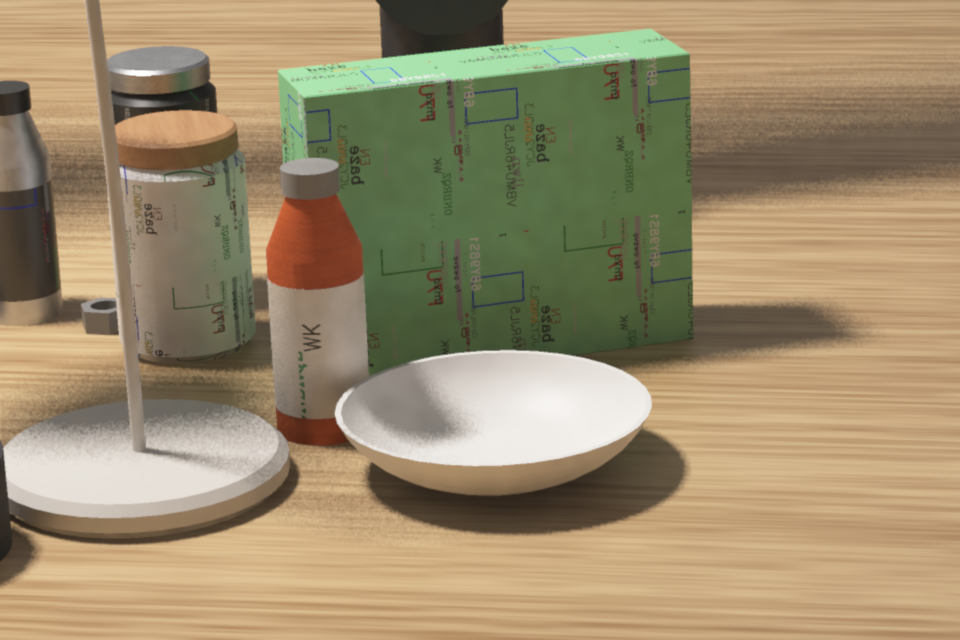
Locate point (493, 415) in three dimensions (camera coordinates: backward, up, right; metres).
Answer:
(-1.549, -0.050, 0.007)

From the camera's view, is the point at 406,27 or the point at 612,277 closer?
the point at 612,277

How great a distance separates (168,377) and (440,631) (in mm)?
369

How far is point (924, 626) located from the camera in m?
1.311

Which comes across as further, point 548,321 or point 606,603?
point 548,321

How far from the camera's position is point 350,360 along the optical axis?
1.530m

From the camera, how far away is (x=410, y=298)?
63.42 inches

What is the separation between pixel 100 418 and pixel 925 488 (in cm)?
42.4

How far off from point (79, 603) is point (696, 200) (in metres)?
0.672

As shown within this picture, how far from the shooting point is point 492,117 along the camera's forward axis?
159.2 cm

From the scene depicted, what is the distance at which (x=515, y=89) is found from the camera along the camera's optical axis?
5.220 ft

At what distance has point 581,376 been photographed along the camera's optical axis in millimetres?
1547

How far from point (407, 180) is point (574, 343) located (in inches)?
5.51

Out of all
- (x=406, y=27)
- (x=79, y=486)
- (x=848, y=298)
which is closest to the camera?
(x=79, y=486)

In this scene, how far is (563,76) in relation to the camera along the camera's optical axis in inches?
62.87

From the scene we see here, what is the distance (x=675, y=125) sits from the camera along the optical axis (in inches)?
63.99

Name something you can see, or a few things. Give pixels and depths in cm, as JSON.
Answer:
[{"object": "box", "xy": [511, 192], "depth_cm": 160.9}, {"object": "bowl", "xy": [493, 419], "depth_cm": 154.7}]

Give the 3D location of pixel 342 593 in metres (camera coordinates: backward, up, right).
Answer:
(-1.366, -0.126, -0.063)
